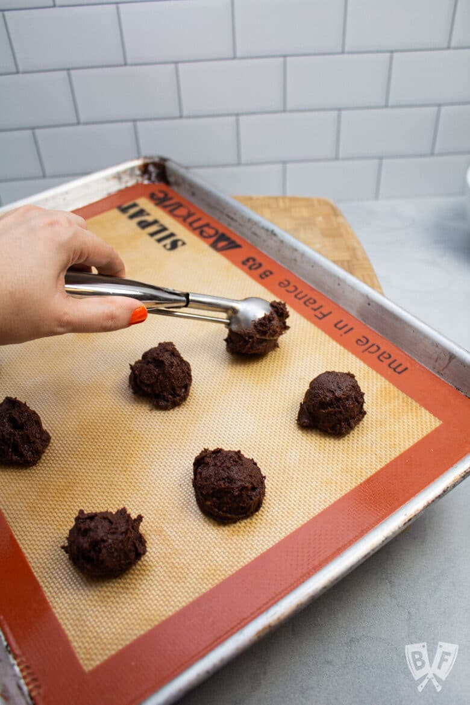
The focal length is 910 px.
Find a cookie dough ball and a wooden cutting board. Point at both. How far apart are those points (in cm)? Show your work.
Cookie dough ball: pixel (105, 543), depth: about 47.9 cm
Wooden cutting board: pixel (317, 230), depth: about 72.5 cm
Offset in the image plane: about 23.8 cm
Depth offset = 72.5 - 47.9 = 24.6 cm
Straight-line distance = sqrt(offset in the image plane^2 + depth offset^2) = sqrt(23.8^2 + 24.6^2) = 34.2 cm
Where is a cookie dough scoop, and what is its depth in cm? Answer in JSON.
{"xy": [173, 300], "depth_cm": 55.2}
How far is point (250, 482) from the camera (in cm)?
50.2
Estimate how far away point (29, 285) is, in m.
0.47
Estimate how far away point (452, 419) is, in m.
0.54
